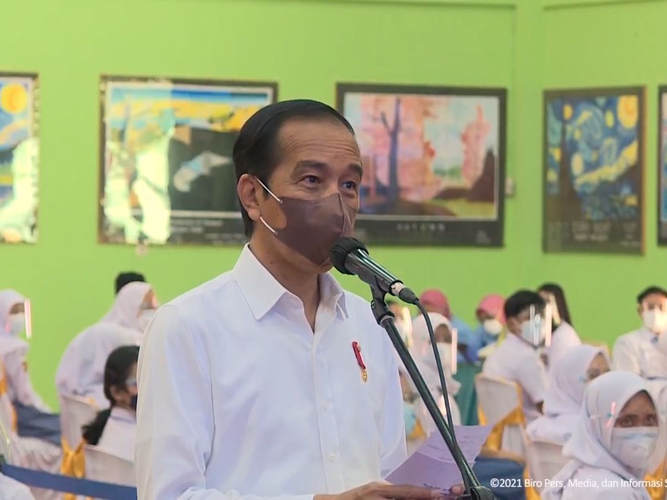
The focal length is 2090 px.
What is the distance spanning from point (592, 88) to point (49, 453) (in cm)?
629

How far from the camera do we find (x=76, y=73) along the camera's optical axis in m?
15.1

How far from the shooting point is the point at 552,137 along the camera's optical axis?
16383mm

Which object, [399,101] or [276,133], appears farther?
[399,101]

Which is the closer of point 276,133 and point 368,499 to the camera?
point 368,499

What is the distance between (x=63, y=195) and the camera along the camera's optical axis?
49.7 feet

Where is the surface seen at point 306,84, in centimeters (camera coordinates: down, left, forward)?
(-126, 20, 1583)

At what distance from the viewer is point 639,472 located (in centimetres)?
768

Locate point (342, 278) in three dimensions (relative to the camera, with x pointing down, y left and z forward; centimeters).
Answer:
(20, -7, 1479)

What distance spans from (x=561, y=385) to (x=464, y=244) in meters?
5.30

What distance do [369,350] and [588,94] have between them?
42.2 ft

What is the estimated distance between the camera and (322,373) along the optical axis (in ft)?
10.5

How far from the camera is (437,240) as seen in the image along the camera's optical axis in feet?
52.7

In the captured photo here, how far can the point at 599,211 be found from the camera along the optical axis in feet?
52.7

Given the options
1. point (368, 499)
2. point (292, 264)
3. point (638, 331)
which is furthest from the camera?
point (638, 331)

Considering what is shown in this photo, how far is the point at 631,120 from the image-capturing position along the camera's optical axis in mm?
15768

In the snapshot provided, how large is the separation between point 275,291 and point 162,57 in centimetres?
1229

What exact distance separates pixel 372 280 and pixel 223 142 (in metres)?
12.6

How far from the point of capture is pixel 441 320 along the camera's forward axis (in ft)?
41.9

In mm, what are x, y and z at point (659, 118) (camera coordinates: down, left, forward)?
(-981, -2433, 15600)

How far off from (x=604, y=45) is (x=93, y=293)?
4.33m

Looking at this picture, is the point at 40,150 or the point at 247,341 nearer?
the point at 247,341

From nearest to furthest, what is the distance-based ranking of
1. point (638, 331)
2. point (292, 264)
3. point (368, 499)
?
point (368, 499)
point (292, 264)
point (638, 331)
